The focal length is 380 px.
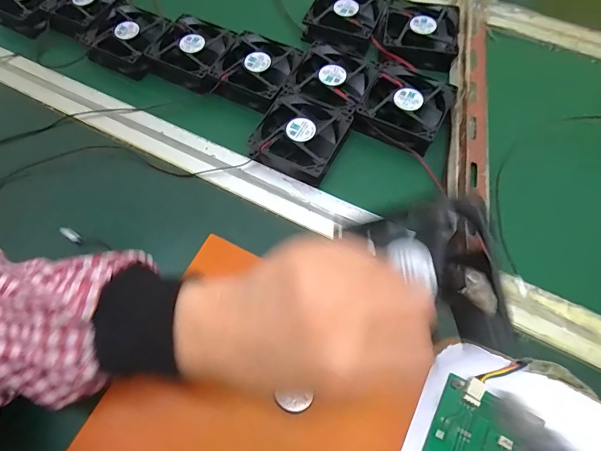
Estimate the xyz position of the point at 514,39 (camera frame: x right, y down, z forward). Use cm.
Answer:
(24.3, -21.4, 49.9)

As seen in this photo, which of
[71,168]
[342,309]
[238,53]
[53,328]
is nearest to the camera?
[342,309]

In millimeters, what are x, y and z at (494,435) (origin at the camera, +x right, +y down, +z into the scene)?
(130, 144, 272)

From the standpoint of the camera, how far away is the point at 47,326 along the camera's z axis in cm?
18.7

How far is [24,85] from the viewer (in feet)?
1.59

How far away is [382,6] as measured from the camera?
0.48 m

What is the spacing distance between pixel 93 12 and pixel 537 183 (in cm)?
58.2

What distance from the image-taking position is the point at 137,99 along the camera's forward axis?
17.51 inches

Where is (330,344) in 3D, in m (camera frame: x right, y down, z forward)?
(0.011, 0.049, 0.157)

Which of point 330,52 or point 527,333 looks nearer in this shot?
point 527,333

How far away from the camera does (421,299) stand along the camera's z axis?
0.599 ft

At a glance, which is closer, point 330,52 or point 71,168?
point 71,168

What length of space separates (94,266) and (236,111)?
247 mm

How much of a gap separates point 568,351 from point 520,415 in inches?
5.82

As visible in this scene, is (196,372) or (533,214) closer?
(196,372)

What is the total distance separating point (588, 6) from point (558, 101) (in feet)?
0.85

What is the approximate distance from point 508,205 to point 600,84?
6.13 inches

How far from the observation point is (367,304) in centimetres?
17.0

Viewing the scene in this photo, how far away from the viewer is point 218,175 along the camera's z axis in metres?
0.38

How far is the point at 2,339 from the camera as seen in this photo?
19.2 centimetres

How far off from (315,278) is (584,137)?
47.7 cm

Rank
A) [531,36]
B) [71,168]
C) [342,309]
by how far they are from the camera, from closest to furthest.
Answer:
[342,309] → [71,168] → [531,36]

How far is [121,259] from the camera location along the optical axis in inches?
8.75
